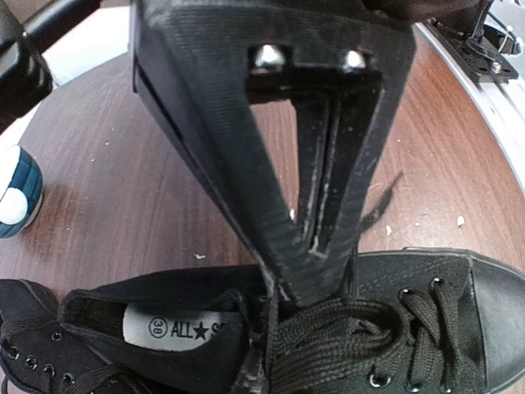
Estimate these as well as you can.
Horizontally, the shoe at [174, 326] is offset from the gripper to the left.
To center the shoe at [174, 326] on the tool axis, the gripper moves 0.057 m to the left and 0.037 m down.
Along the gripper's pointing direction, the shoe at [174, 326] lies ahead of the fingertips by 0.038 m.
